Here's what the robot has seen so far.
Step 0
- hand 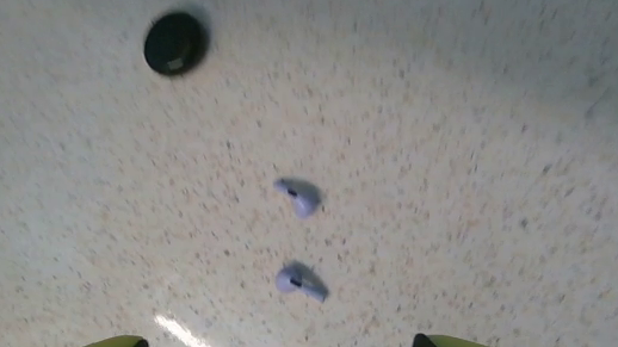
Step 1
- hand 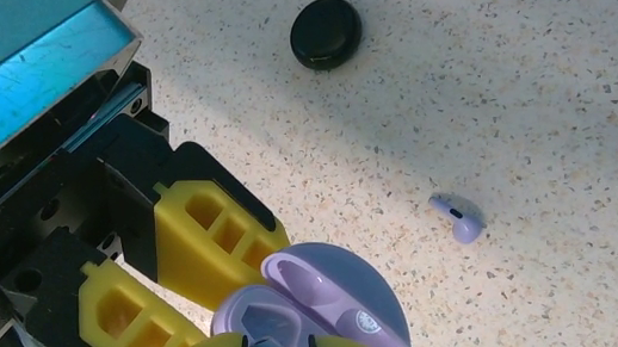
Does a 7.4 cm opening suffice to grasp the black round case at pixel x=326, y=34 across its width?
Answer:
yes
